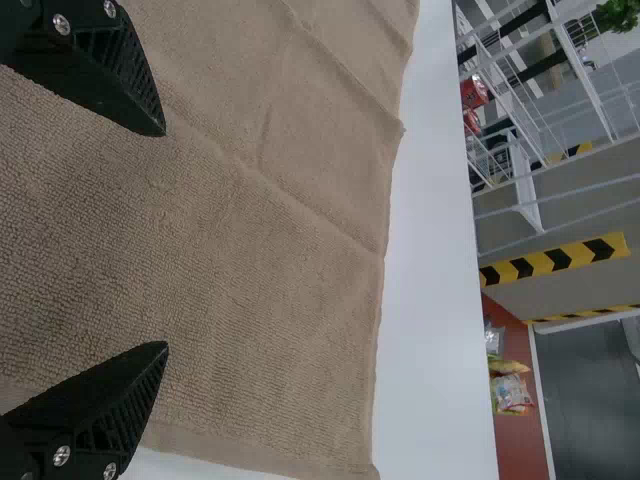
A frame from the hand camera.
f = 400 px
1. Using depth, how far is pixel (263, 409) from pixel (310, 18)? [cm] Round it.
That's roughly 39 centimetres.
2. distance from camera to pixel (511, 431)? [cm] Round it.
It's roughly 219 centimetres from the lens.
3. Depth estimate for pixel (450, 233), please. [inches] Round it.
Its depth is about 20 inches.
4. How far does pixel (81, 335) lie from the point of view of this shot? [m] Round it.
Its depth is about 0.19 metres.
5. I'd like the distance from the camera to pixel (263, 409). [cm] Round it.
Roughly 24 centimetres from the viewpoint.
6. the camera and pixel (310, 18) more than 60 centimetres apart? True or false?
false
